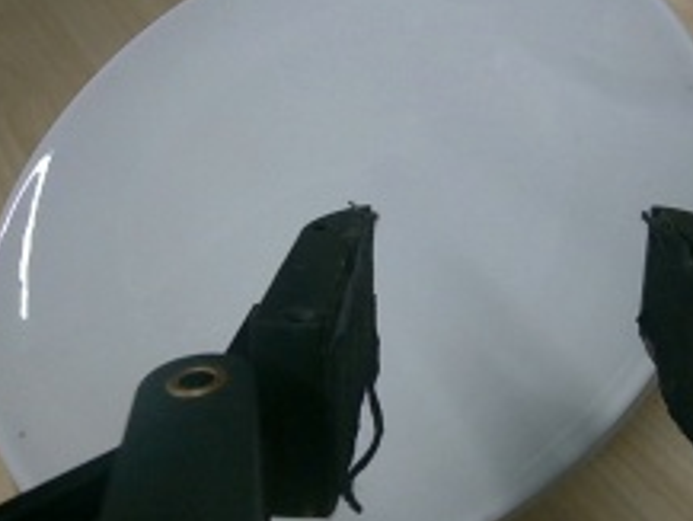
**Question:** What's the z-distance of the spot at pixel (493, 330) from the camera?
**Answer:** around 16.1 cm

**Question:** the spot at pixel (429, 218) further from lens than the spot at pixel (20, 36)
True or false?
**Answer:** false

**Question:** Need to know if the spot at pixel (586, 334) is further from the camera than the spot at pixel (62, 119). True or false?
**Answer:** false

**Question:** Is the spot at pixel (624, 94) in excess of 10 cm from the lens? True or false?
**Answer:** true

